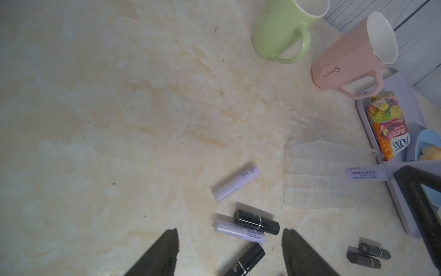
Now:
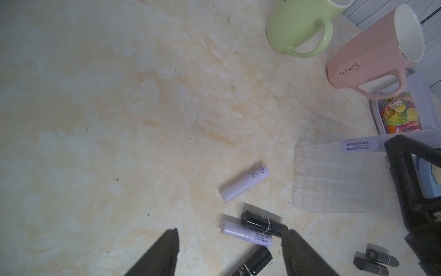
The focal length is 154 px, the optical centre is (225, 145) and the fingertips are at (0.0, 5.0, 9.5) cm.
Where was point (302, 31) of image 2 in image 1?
[284, 39]
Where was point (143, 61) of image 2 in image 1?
[136, 73]
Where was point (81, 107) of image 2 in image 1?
[78, 117]
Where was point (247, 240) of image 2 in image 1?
[240, 237]
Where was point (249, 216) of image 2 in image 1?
[241, 214]
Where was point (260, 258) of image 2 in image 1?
[253, 255]
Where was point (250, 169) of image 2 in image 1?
[241, 170]
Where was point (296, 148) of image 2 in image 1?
[285, 148]
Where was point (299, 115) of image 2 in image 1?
[287, 116]
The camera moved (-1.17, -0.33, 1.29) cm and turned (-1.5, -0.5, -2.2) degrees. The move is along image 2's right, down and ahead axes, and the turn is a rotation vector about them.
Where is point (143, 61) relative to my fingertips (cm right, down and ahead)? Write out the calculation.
In image 1: (136, 73)
Lens distortion: small
Corrected for the turn = (136, 73) rotated by (1.5, 0.5, 2.2) degrees = (140, 65)
Parallax in y = 65 - 61 = 4 px, too small to triangulate
Depth ≈ 20.0 cm
Right of the camera ≈ -10.7 cm
Down from the camera ≈ -10.2 cm
Offset = (right, down, depth) - fingertips = (-10.7, -10.2, 20.0) - (0.0, 5.0, 9.5) = (-10.7, -15.2, 10.5) cm
Between the fingers? no
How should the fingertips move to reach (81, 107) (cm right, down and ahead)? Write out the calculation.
In image 1: (78, 117)
Lens distortion: small
Corrected for the turn = (78, 117) rotated by (1.5, 0.5, 2.2) degrees = (81, 107)
Parallax in x = 81 - 81 = 0 px, too small to triangulate
Depth ≈ 17.3 cm
Right of the camera ≈ -16.2 cm
Down from the camera ≈ -4.0 cm
Offset = (right, down, depth) - fingertips = (-16.2, -4.0, 17.3) - (0.0, 5.0, 9.5) = (-16.2, -9.0, 7.8) cm
Between the fingers? no
